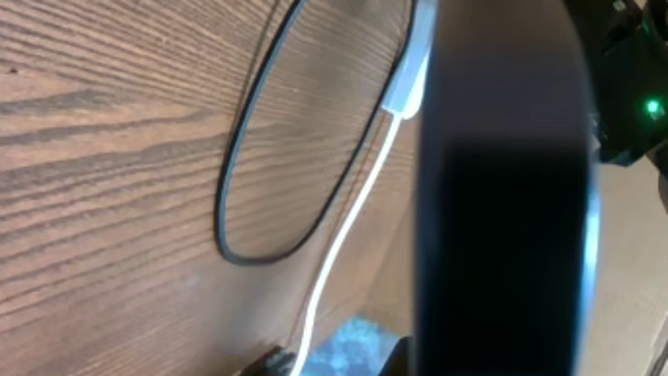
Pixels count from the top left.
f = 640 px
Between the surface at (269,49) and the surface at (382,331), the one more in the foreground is the surface at (269,49).
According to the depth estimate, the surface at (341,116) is 0.473 m from the camera.
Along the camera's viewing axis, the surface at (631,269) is 0.898 m out.
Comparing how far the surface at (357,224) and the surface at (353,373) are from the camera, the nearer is the surface at (357,224).
